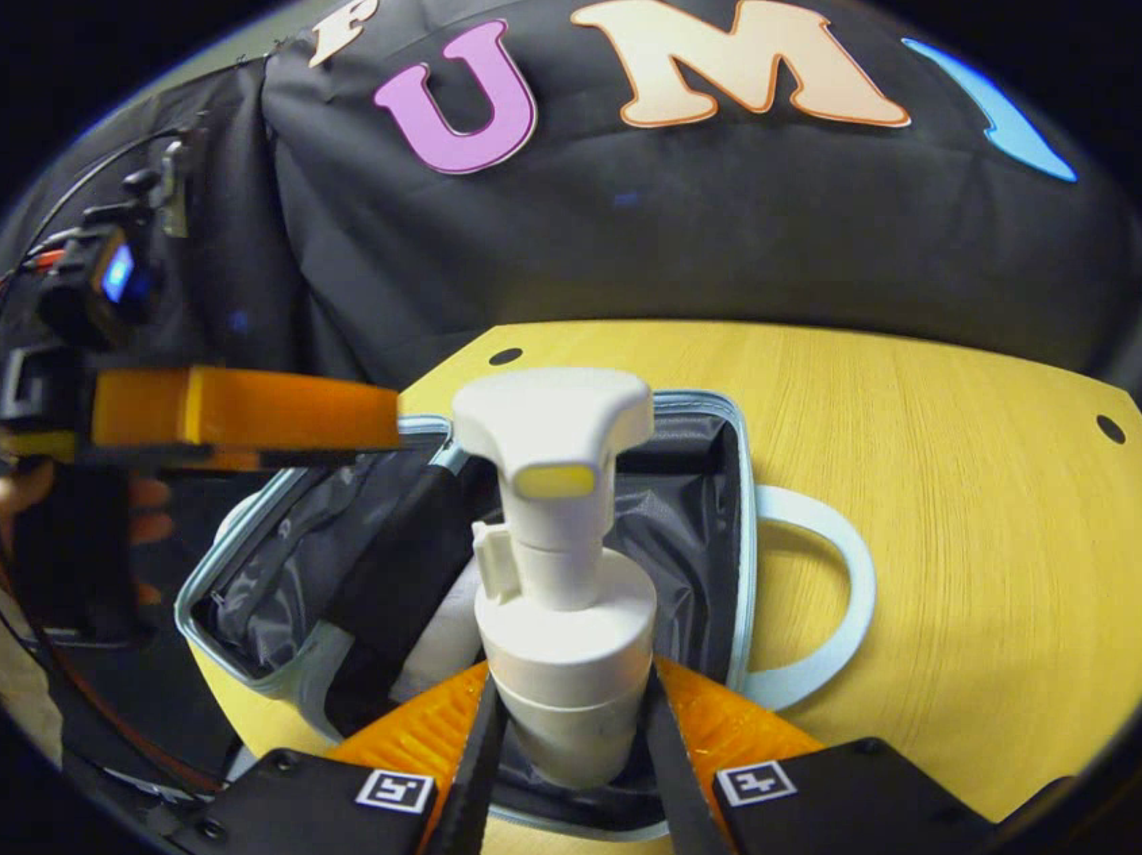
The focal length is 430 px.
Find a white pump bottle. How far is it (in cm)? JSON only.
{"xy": [550, 419], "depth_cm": 7.6}
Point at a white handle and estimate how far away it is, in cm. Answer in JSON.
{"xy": [779, 685], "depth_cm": 17.3}
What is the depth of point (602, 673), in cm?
8.9
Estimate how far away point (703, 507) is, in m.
0.320
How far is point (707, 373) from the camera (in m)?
0.484
